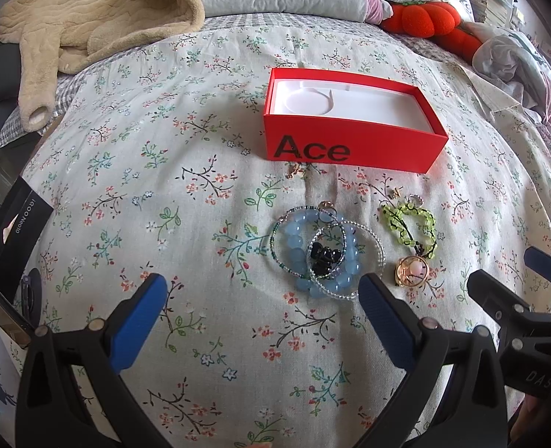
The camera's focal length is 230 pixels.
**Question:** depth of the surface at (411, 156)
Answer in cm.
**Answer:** 18.9

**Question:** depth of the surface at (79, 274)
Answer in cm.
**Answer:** 15.2

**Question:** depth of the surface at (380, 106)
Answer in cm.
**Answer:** 20.4

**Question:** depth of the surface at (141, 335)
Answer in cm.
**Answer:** 7.3

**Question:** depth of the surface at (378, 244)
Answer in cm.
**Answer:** 17.3

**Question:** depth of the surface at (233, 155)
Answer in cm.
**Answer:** 21.9

